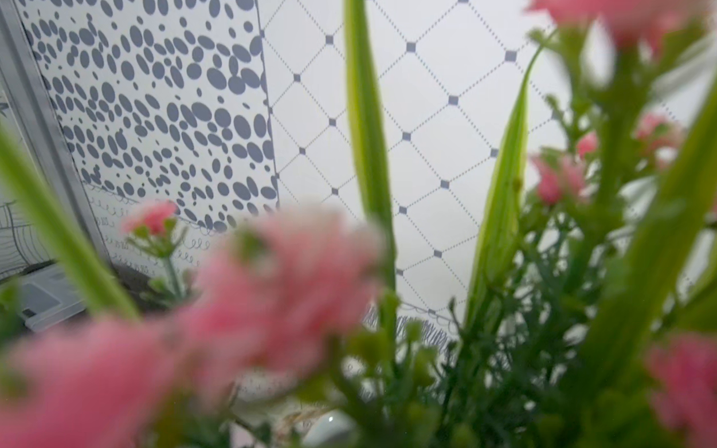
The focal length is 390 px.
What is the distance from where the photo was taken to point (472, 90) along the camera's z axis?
0.254 meters

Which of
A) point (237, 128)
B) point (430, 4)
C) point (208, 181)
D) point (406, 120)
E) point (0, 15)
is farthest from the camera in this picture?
point (0, 15)

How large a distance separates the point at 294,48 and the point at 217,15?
0.271 ft

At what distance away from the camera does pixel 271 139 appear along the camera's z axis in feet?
1.222

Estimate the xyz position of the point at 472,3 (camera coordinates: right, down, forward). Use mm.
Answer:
(71, -124, 237)

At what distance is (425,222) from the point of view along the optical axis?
30.7 centimetres

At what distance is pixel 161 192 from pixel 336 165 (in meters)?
0.275

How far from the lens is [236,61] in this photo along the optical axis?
0.364 m

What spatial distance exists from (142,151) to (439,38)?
0.386m

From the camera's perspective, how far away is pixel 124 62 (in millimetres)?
453

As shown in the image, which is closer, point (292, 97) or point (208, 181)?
point (292, 97)

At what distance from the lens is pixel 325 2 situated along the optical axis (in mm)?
295

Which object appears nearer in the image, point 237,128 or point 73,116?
point 237,128

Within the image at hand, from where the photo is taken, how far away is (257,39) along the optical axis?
0.342 m

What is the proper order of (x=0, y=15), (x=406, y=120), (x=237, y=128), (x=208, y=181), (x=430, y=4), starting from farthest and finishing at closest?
(x=0, y=15), (x=208, y=181), (x=237, y=128), (x=406, y=120), (x=430, y=4)

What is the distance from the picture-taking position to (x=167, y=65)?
0.416 meters

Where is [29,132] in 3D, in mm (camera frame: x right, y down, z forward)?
(-414, -105, 560)

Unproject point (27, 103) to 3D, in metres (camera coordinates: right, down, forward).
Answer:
(-0.406, -0.136, 0.550)

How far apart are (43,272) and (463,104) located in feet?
1.868

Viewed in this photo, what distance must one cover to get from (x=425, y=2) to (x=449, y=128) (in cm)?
7.4

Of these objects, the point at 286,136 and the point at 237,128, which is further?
the point at 237,128

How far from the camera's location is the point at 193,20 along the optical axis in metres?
0.376
